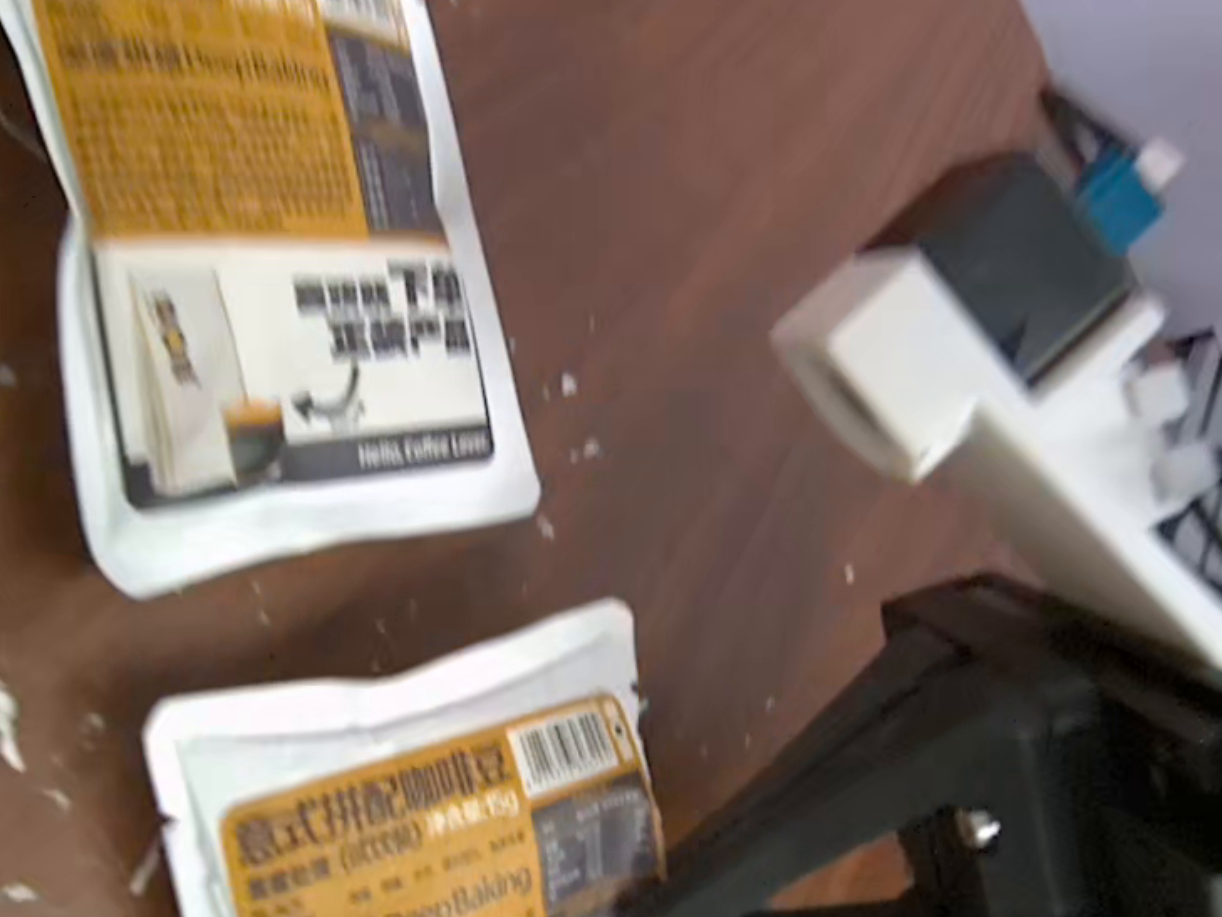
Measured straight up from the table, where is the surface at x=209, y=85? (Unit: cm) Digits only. 2.0
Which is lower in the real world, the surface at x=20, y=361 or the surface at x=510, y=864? surface at x=20, y=361
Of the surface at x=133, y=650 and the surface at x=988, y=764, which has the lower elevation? surface at x=133, y=650
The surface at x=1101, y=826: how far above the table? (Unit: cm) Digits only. 9.7
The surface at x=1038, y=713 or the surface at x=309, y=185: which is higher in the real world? surface at x=1038, y=713
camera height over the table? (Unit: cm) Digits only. 18.1
